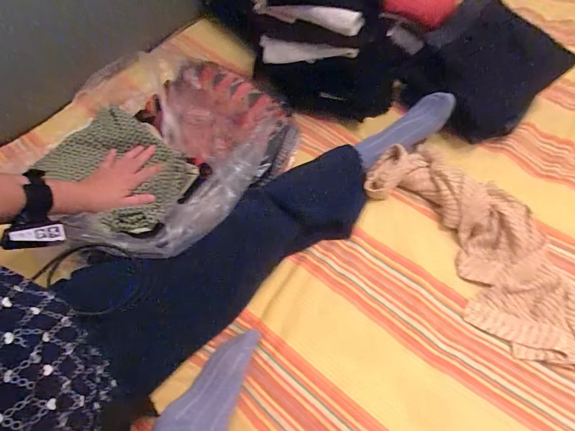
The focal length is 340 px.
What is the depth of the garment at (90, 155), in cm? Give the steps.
Edge pixels: (67, 136), (164, 218)
Physical span ≈ 22.5 cm
Span in the image = √((164 − 67)² + (218 − 136)²) = 127 px
Depth = focal length × physical span ÷ span in the image = 340 × 22.5 ÷ 127 = 60.2 cm
